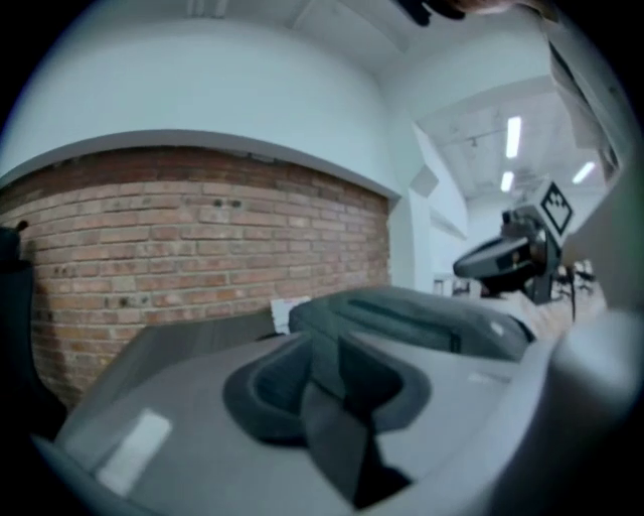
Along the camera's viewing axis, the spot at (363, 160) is 76.1 cm out.
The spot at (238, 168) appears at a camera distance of 52.8 cm.
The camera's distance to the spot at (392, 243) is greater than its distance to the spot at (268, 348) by 101.7 cm.
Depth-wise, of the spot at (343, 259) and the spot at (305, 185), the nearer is the spot at (305, 185).
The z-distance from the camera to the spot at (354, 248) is 88.8 cm.
